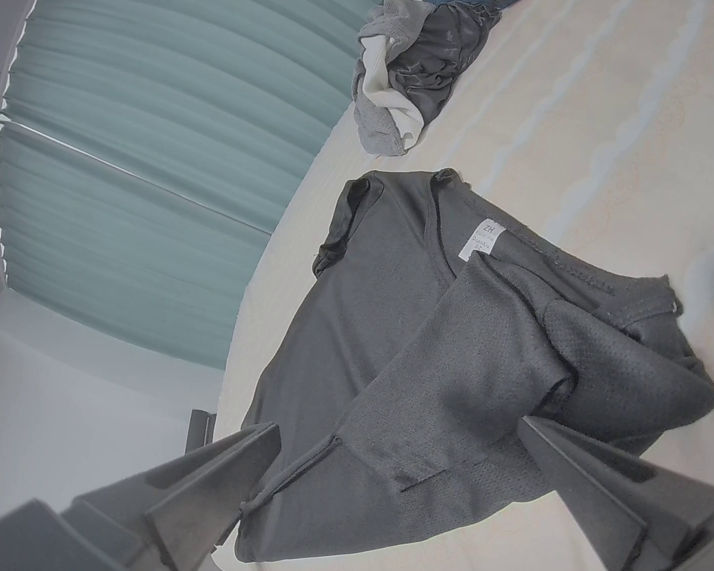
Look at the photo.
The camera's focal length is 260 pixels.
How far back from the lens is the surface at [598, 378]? 7.2 cm
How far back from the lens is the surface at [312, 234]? 58.5 cm
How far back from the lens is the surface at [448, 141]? 24.4 cm
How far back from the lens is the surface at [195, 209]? 155.0 cm
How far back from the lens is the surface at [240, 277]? 191.1 cm
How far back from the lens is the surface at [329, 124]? 141.4 cm
